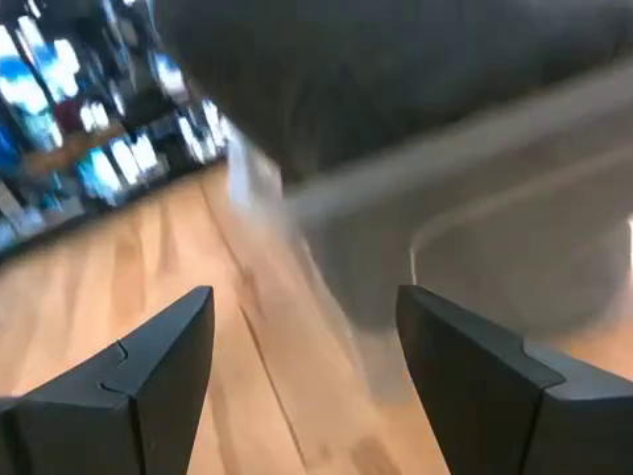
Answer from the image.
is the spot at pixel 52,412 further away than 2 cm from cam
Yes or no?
Yes
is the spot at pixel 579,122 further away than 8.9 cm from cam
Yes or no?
Yes
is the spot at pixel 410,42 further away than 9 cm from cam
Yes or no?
Yes
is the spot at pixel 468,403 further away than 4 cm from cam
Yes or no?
Yes
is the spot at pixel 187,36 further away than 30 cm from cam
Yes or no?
No
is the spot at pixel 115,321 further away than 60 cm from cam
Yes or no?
No
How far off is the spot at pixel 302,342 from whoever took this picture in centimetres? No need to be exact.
31 cm
